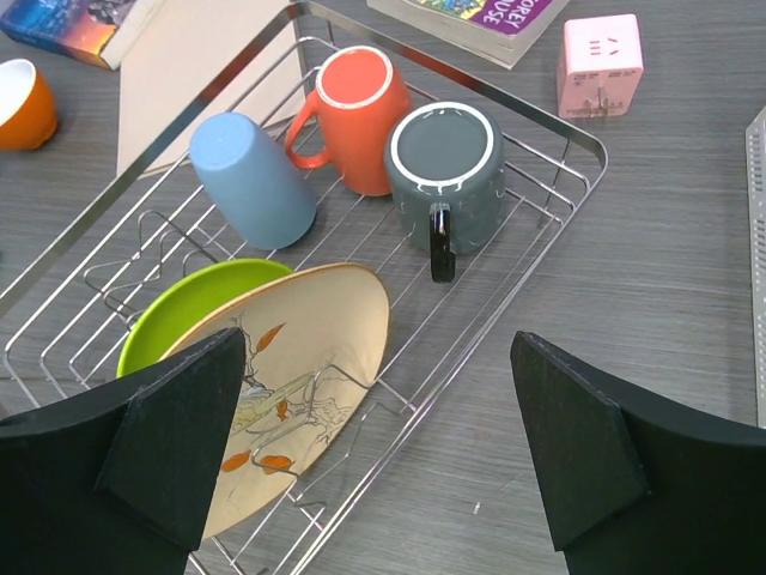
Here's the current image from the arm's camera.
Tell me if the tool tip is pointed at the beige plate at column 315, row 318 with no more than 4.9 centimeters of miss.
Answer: nope
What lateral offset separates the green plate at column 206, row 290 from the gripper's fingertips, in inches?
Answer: left by 4.4 inches
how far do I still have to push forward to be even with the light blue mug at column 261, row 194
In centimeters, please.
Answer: approx. 19.8 centimeters
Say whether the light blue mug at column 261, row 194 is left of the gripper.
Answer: yep
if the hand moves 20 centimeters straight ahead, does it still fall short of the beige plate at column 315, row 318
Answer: nope
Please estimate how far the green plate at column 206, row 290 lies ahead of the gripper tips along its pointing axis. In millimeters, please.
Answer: approx. 107 millimeters
